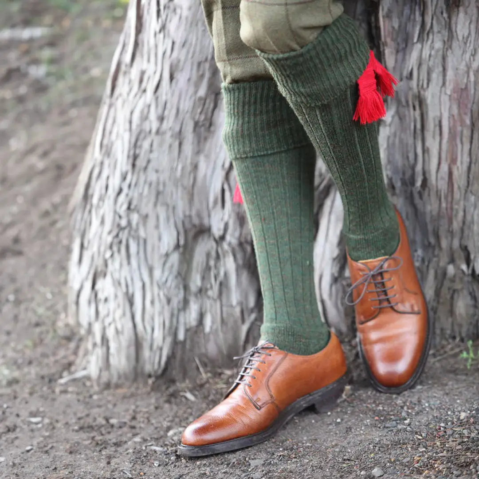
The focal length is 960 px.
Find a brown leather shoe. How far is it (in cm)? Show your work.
Pixel: (390, 317)
Opposite edges: (396, 211), (396, 392)
Apparent size = 392 - 211 = 181 px
Physical size: about 28.8 cm
Distance from the camera = focal length * physical size / apparent size = 960 * 28.8 / 181 = 152.8 cm
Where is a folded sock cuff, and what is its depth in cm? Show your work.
Pixel: (321, 64)
Opposite edges: (279, 88), (364, 41)
Apparent size = sqrt((364 - 279)^2 + (88 - 41)^2) = 97 px
Physical size: about 13.5 cm
Distance from the camera = focal length * physical size / apparent size = 960 * 13.5 / 97 = 133.6 cm
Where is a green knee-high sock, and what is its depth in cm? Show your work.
Pixel: (276, 209)
Opposite edges: (255, 82), (301, 352)
Apparent size = sqrt((301 - 255)^2 + (352 - 82)^2) = 274 px
Physical size: about 42.3 cm
Distance from the camera = focal length * physical size / apparent size = 960 * 42.3 / 274 = 148.2 cm
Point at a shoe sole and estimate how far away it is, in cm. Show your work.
Pixel: (304, 402)
Opposite edges: (182, 455), (344, 386)
Apparent size = sqrt((344 - 182)^2 + (455 - 386)^2) = 176 px
Physical size: about 27.1 cm
Distance from the camera = focal length * physical size / apparent size = 960 * 27.1 / 176 = 147.8 cm
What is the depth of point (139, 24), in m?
1.685
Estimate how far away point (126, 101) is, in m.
1.725
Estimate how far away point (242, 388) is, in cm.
145.6
